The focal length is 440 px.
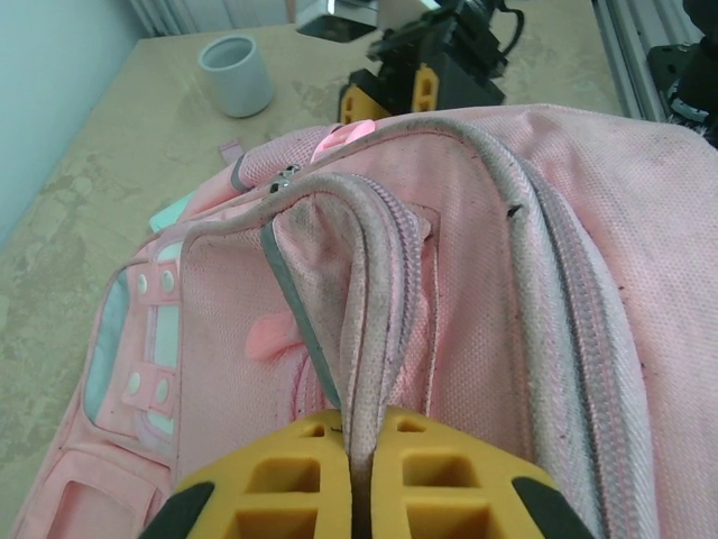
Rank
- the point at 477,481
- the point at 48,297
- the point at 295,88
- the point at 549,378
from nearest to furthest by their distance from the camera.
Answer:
the point at 477,481, the point at 549,378, the point at 48,297, the point at 295,88

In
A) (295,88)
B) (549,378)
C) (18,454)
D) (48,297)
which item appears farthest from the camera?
(295,88)

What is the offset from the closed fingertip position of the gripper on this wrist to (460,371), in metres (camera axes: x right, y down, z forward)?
(0.022, -0.011, 0.008)

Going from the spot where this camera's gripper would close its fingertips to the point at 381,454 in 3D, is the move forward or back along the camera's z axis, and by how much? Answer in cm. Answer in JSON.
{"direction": "back", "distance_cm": 2.3}

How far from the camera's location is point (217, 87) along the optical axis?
0.54 m

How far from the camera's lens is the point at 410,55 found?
271mm

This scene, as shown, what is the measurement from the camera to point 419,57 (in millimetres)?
260

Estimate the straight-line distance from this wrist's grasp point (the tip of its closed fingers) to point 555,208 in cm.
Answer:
6.5

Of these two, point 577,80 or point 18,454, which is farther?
point 577,80

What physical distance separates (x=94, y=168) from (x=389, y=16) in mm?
470

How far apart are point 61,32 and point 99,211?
14.00 inches

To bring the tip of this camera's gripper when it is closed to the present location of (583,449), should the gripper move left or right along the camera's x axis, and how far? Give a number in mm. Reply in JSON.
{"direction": "right", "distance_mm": 39}

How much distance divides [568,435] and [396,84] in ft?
0.85

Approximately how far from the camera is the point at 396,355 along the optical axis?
8.1 centimetres

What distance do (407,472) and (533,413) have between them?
28 millimetres

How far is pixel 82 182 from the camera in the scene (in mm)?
564

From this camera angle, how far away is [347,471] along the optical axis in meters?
0.07

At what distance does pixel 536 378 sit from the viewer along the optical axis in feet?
0.28

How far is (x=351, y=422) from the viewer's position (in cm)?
7.5

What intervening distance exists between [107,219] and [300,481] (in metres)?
0.54

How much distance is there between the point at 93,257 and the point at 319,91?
0.34 m

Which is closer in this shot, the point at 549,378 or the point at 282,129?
the point at 549,378

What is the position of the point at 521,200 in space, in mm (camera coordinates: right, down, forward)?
(37, -15, 98)

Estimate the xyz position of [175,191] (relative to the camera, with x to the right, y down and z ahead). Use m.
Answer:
(-0.214, -0.093, 0.522)

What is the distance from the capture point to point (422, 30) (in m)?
0.27

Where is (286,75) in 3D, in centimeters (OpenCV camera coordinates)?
(-9.6, -27.1, 61.3)

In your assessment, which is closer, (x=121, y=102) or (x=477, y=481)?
(x=477, y=481)
